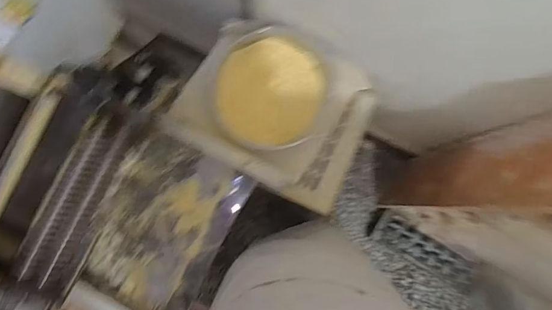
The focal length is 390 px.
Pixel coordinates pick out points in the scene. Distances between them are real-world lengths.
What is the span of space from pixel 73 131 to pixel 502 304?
4.685 ft

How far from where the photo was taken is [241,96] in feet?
2.698

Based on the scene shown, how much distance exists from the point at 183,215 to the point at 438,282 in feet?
3.058

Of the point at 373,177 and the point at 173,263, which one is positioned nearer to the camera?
the point at 173,263

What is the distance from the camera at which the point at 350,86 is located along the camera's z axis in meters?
0.884

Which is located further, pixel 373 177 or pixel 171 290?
pixel 373 177

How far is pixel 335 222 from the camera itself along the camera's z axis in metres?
1.371

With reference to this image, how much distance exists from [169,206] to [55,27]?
48.3cm

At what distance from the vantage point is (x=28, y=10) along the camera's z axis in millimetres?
411

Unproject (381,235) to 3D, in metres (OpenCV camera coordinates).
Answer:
(0.339, 0.263, 1.337)

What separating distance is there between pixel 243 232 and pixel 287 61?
674 mm

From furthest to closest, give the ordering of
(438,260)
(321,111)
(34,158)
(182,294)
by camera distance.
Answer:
(438,260) > (321,111) > (182,294) > (34,158)

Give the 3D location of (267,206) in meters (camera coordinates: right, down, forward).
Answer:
(-0.034, 0.180, 1.367)

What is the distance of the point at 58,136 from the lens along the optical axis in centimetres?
61.3

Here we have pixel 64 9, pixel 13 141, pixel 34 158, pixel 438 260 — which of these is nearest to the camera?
pixel 64 9

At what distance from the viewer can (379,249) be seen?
1359 millimetres

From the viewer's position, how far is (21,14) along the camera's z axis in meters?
0.405

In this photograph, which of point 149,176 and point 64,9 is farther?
point 149,176

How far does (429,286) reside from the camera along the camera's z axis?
4.449ft

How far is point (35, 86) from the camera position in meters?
0.479

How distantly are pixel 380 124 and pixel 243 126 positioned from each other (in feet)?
2.039

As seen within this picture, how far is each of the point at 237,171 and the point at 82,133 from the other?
30.3 cm

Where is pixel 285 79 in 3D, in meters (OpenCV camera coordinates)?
(0.019, -0.165, 0.863)
